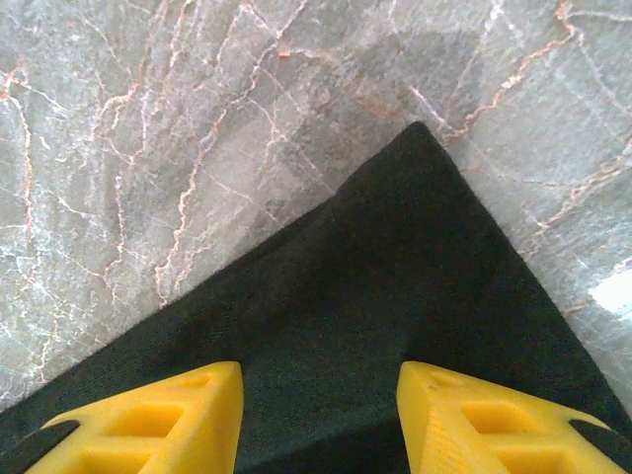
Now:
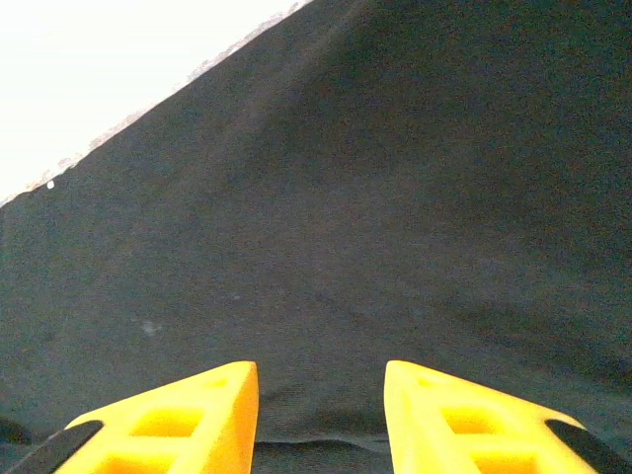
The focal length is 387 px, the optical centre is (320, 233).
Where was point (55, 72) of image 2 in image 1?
out of view
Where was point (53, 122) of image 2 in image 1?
out of view
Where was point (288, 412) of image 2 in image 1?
out of view
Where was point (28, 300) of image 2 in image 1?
out of view
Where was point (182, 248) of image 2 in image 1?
out of view
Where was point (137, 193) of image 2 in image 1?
out of view
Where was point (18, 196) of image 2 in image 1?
out of view
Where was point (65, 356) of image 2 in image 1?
out of view
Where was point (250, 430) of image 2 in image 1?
on the gripper
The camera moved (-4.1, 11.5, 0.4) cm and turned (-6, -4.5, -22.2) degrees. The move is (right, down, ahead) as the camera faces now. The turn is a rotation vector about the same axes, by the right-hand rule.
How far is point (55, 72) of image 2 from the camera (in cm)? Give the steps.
In image 1: out of view, so can't triangulate
Depth by eye ≈ 16.9 cm
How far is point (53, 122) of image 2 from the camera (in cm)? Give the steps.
In image 1: out of view, so can't triangulate
Depth by eye ≈ 17.9 cm
